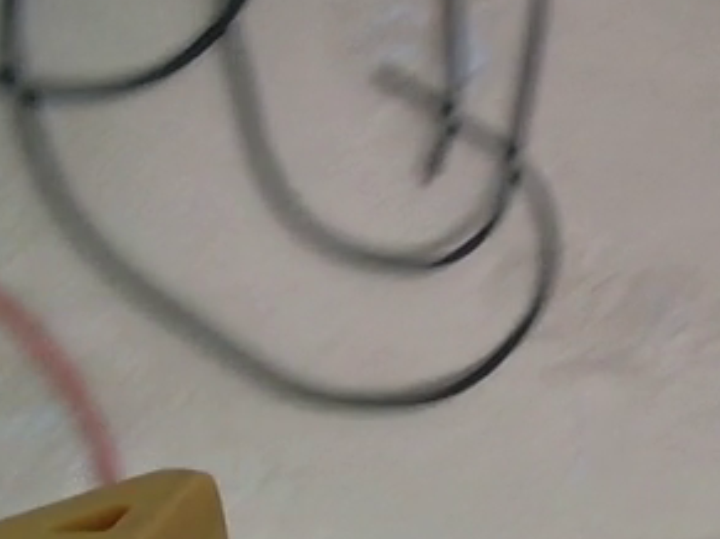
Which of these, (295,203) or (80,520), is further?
(295,203)

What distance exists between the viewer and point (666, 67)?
32.0cm

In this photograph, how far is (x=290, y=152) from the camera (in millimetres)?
260

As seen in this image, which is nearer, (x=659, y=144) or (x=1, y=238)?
(x=1, y=238)

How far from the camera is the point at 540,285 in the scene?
29.7 centimetres

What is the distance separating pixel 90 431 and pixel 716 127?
8.94 inches

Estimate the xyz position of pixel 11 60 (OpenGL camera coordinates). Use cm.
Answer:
(-7.9, 4.8, -22.9)

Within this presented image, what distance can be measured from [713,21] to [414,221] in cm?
14.7

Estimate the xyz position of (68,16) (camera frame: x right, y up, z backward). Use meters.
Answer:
(-0.069, 0.060, -0.235)

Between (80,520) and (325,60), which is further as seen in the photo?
(325,60)

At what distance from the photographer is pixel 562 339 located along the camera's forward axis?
30.0cm

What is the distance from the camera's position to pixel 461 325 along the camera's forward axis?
284mm

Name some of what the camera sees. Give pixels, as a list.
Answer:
- loose black cable (369, 401)

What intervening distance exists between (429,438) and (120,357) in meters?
0.089

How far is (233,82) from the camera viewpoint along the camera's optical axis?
25.3 centimetres

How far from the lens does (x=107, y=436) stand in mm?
241

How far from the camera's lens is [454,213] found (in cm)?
28.2
